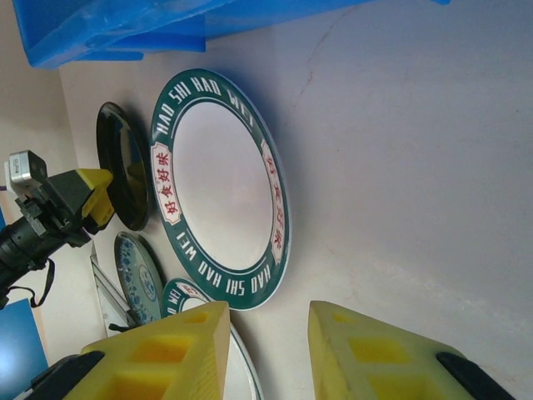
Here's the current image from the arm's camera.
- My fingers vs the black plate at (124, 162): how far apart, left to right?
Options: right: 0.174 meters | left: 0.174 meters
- left: 0.174 meters
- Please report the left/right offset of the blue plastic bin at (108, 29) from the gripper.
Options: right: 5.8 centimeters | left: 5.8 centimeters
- left: 5.8 centimeters
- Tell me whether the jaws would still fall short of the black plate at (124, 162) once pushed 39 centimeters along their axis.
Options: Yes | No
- No
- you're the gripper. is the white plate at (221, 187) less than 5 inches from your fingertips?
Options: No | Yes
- No
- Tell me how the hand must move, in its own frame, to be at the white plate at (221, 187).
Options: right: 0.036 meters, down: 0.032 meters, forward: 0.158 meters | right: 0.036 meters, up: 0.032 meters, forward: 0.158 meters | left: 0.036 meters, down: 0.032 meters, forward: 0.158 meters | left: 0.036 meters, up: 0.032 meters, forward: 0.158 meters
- left: 0.036 meters, down: 0.032 meters, forward: 0.158 meters
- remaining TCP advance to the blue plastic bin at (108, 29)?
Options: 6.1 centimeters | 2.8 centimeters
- 6.1 centimeters
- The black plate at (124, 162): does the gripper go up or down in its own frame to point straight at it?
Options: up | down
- down
